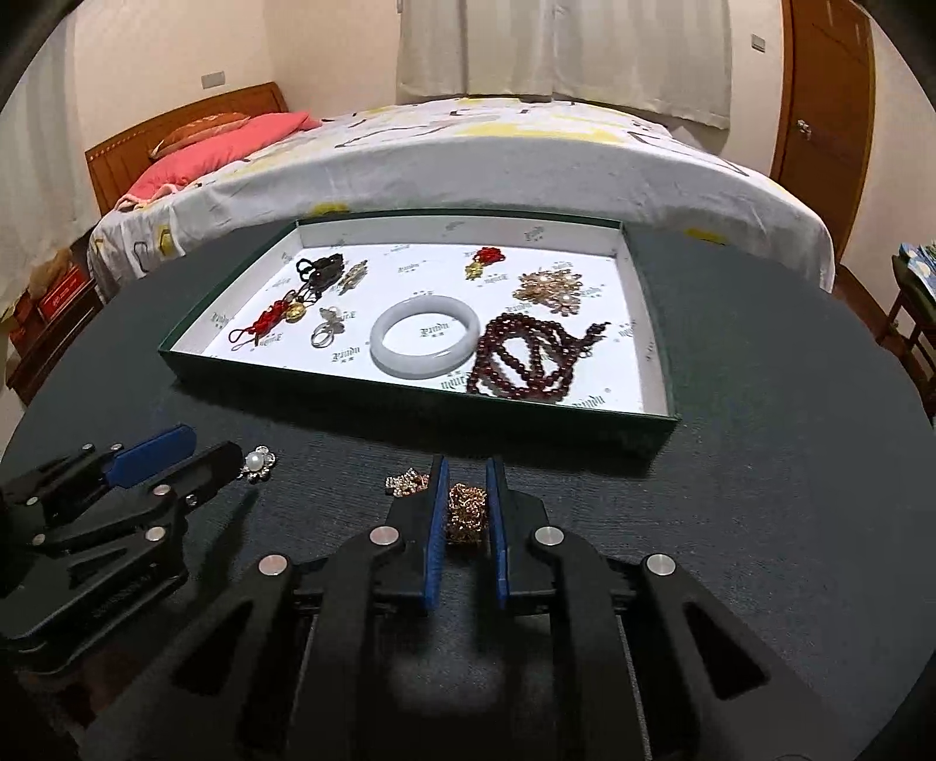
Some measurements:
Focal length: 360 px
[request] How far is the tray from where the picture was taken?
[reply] 18.4 cm
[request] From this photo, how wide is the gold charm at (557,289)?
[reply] 4.6 cm
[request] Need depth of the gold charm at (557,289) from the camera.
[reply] 25.1 cm
